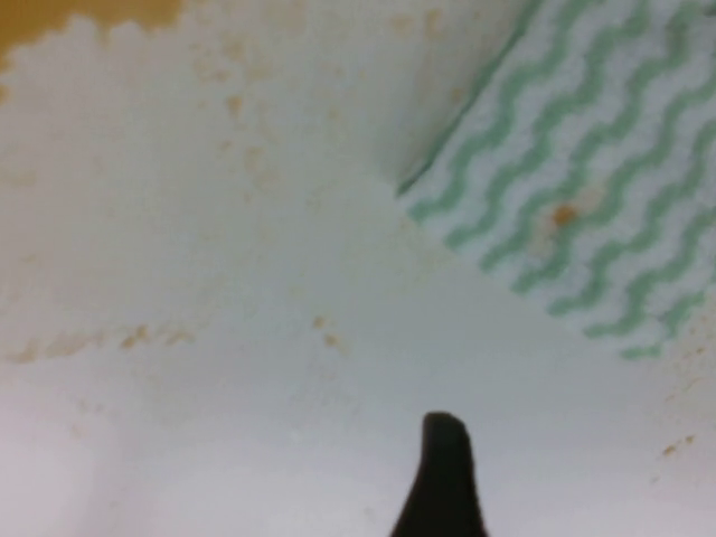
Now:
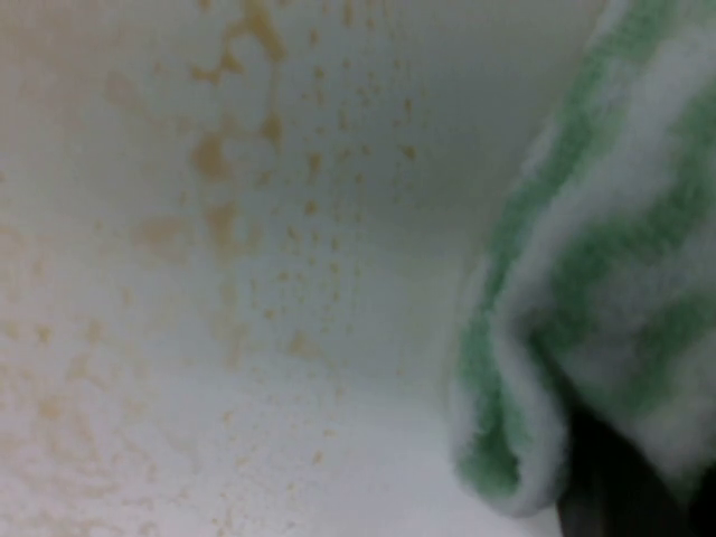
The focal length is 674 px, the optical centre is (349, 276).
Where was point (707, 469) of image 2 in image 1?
on the gripper
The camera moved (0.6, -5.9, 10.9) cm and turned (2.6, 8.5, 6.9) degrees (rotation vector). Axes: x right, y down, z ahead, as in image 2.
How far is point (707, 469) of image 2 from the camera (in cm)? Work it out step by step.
Match in image 1: it moves with the camera, so can't triangulate
Depth ≈ 9.4 cm
